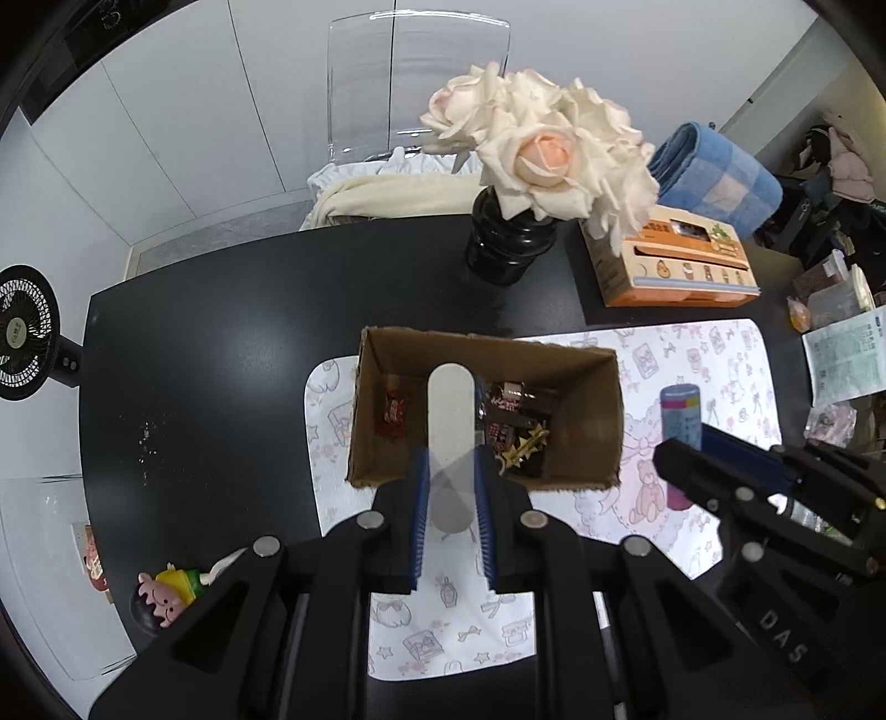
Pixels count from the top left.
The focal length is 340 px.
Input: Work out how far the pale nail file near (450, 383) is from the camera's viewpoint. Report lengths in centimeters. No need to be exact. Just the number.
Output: 12
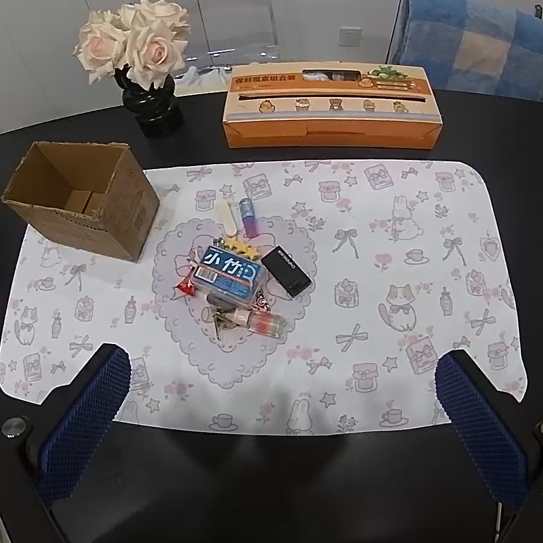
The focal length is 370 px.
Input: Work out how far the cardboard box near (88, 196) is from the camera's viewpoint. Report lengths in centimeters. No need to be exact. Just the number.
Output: 56
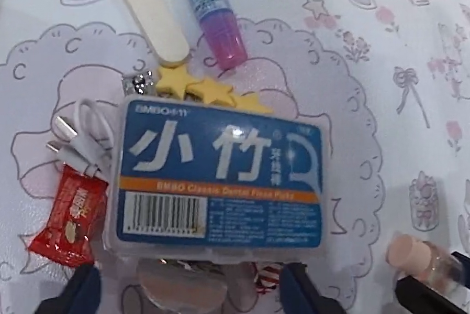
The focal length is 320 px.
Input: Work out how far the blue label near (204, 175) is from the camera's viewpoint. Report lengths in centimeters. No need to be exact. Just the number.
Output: 10
